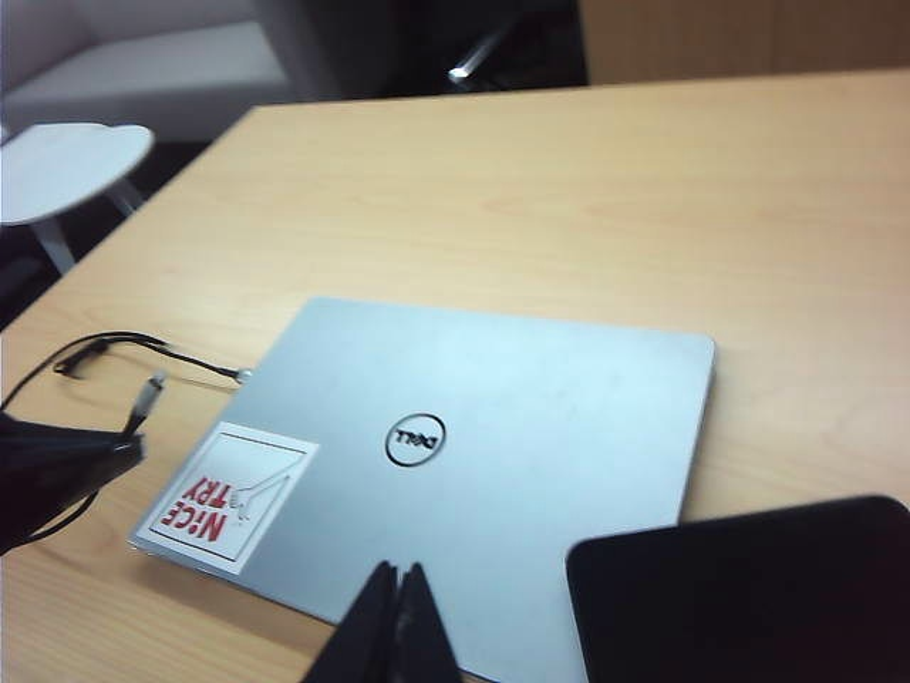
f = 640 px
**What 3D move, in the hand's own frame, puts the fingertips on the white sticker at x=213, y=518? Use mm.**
150 mm to the left / 224 mm down / 220 mm forward

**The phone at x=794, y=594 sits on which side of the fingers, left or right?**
right

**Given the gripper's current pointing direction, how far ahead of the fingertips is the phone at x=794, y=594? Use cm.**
12.9 cm

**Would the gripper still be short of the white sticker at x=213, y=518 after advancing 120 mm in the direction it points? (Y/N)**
Y

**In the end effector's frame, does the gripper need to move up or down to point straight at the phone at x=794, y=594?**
down

